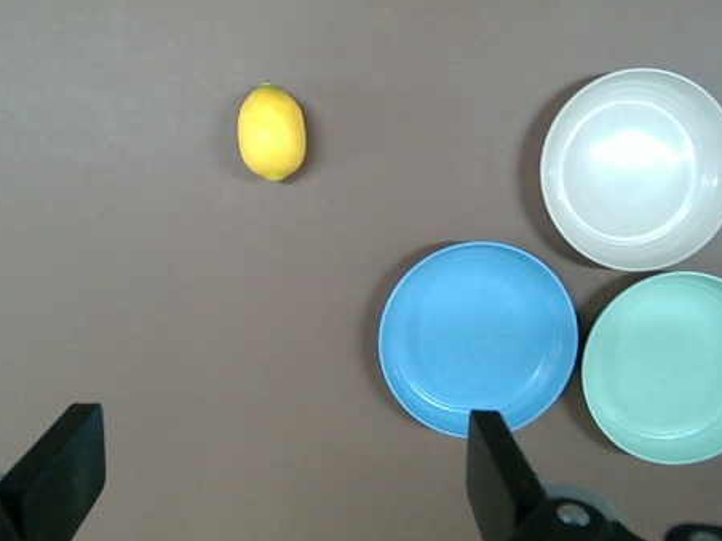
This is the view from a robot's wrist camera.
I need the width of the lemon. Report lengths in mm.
60
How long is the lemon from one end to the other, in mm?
85
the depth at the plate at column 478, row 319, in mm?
624
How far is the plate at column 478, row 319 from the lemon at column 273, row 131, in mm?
281
